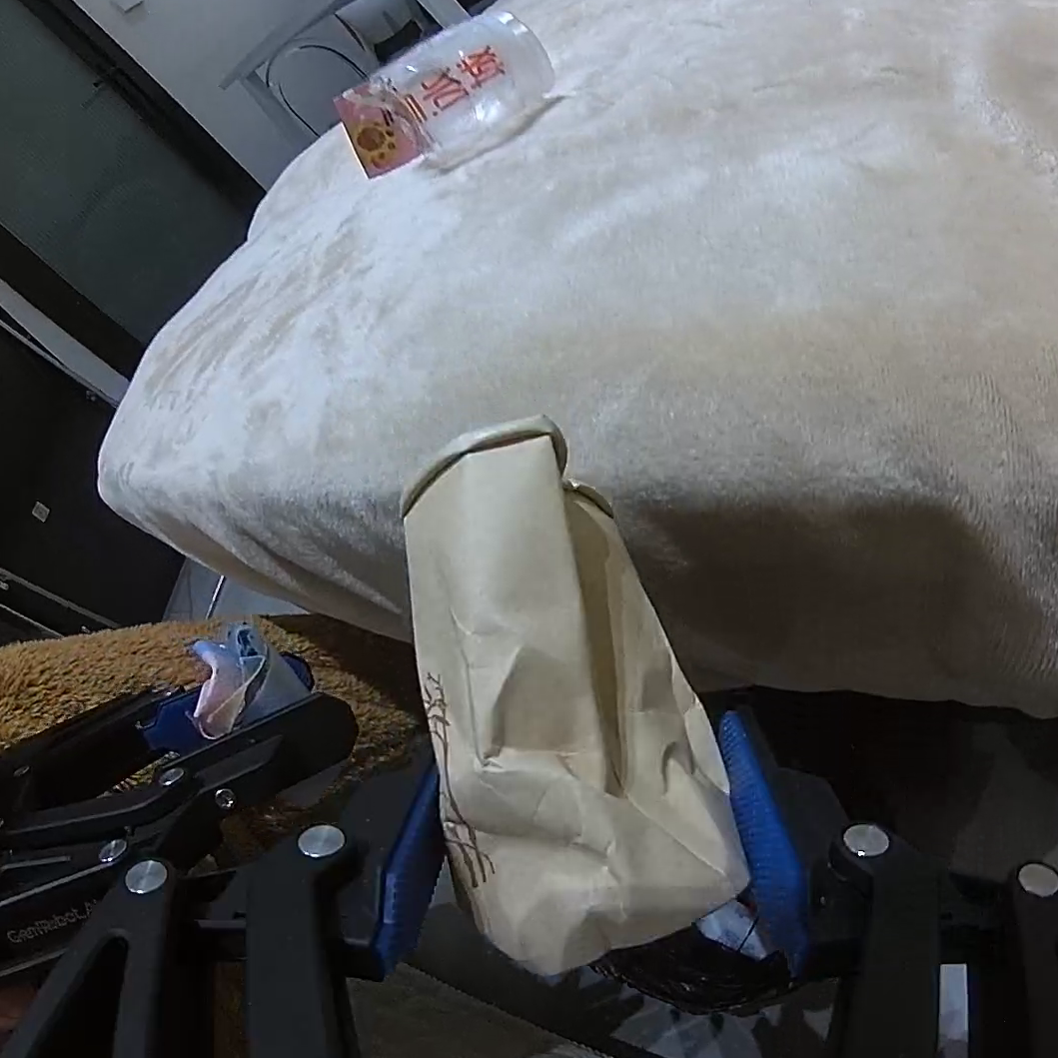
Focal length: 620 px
The creased brown paper bag width? Use m. Answer in JSON. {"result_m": 0.042}
How far away does the wrapper sit from the point where this was shot? Use m. Answer in JSON. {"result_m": 0.132}
